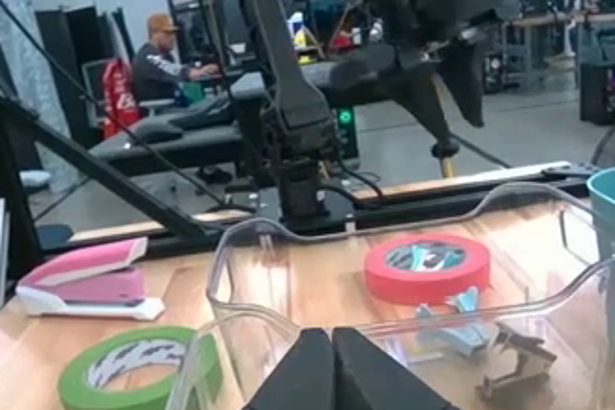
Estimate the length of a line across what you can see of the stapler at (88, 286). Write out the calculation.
Actual size ≈ 6.9 cm
Edges: (81, 250), (94, 317)
Size in pixels = √((94 - 81)² + (317 - 250)²) = 68 px
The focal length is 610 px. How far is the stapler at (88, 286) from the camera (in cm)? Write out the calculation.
Depth = focal length · actual size / size in pixels = 610 · 6.9 / 68 = 61.9 cm
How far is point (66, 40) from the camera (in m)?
4.801
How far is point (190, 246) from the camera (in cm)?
77.4
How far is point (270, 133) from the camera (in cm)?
71.3
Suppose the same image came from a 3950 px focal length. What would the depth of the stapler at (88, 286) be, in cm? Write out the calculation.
Depth = focal length · actual size / size in pixels = 3950 · 6.9 / 68 = 400.8 cm
